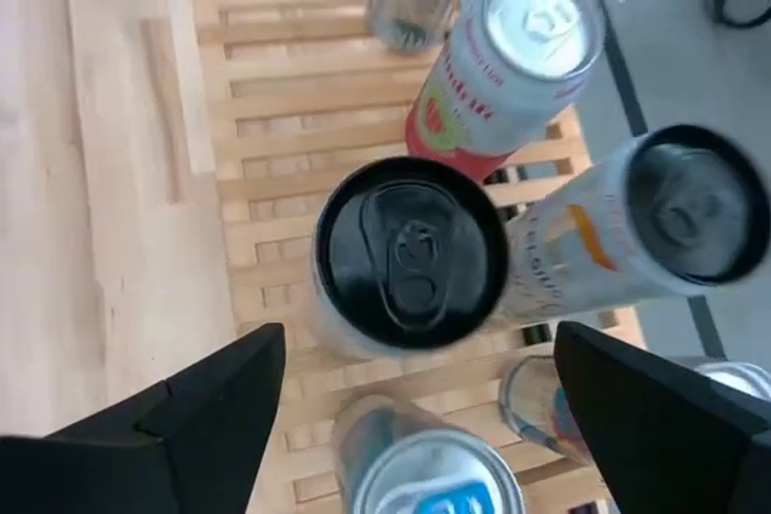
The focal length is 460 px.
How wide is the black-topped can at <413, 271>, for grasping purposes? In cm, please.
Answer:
About 5.3 cm.
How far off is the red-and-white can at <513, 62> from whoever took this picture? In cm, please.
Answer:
About 18.7 cm.
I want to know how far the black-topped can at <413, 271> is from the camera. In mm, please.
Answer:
About 123 mm.
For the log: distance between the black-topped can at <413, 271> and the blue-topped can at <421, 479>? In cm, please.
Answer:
About 6.2 cm.
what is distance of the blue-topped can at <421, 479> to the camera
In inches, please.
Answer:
About 5.3 in.
